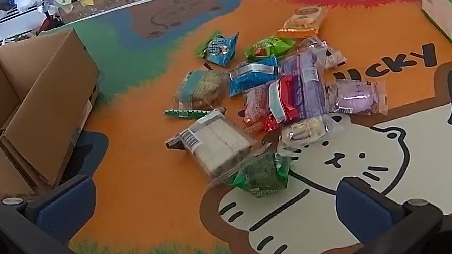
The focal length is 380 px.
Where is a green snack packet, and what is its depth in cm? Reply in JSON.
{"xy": [274, 46], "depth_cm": 44.4}
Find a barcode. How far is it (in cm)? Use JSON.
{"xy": [190, 142], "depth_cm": 34.3}
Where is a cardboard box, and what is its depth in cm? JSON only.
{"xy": [13, 123], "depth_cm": 31.4}
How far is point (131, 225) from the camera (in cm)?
31.7
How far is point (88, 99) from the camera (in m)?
0.447
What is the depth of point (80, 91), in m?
0.434
